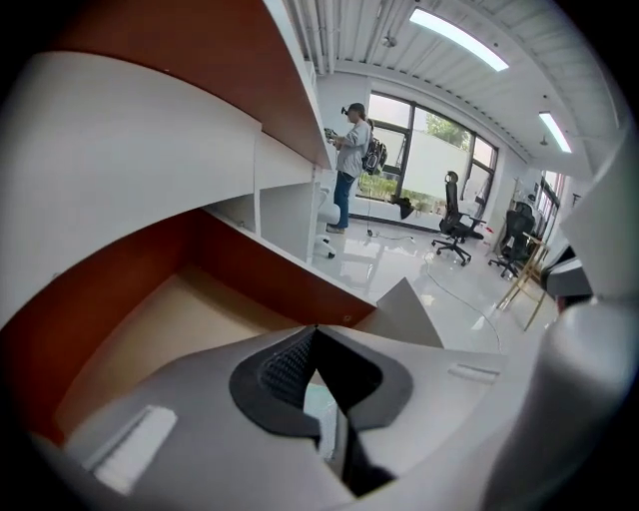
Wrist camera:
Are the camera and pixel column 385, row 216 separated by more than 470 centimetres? No
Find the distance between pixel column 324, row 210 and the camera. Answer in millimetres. 1064 millimetres
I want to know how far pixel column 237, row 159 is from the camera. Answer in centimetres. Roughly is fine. 11 centimetres
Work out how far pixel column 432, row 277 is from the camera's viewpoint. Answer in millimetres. 1292 millimetres
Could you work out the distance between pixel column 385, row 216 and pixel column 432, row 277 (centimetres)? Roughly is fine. 183 centimetres
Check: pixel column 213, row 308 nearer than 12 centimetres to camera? No
